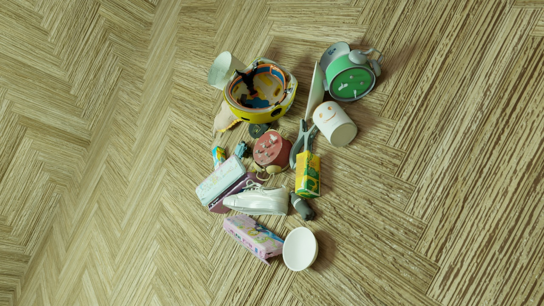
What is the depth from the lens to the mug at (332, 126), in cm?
104.2
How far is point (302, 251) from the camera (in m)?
0.973
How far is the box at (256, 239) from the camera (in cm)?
112.5
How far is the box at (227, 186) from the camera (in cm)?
124.9
